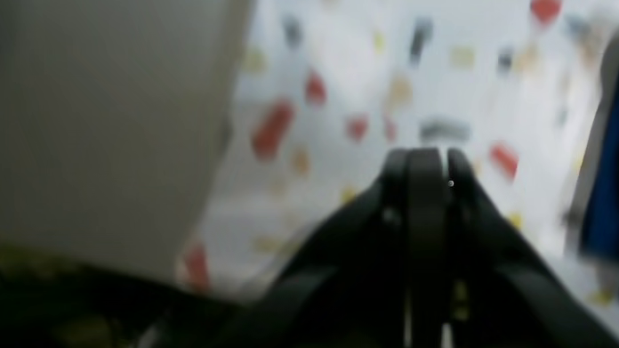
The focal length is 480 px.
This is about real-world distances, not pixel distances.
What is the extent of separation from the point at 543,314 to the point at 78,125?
0.200 metres

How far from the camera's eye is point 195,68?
20.8cm

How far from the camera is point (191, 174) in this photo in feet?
0.671

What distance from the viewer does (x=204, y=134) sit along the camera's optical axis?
0.205m

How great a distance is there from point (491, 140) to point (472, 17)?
4.8 centimetres

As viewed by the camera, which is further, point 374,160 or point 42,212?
point 42,212

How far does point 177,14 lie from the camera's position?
21.1cm

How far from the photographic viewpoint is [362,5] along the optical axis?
0.612ft

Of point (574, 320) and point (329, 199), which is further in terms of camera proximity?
point (329, 199)

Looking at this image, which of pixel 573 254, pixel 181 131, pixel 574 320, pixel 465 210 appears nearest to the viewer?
pixel 574 320

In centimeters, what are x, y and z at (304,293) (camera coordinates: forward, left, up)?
(7.6, 0.0, -1.9)

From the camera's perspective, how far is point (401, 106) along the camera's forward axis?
184 millimetres

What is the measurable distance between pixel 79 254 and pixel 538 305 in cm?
19.1

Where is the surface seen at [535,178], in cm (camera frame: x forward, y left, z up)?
(17.1, -8.6, -0.1)

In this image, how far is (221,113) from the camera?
20.4cm

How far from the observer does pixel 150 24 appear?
0.213m

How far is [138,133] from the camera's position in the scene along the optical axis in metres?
0.211

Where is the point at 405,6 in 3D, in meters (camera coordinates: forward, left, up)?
(0.186, -0.037, 0.064)

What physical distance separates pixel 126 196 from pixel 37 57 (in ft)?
0.215

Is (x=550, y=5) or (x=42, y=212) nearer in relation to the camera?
(x=550, y=5)

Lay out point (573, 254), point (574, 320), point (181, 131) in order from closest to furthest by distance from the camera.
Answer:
point (574, 320)
point (573, 254)
point (181, 131)

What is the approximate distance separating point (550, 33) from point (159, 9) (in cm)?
15.3

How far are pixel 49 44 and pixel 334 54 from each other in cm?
11.5
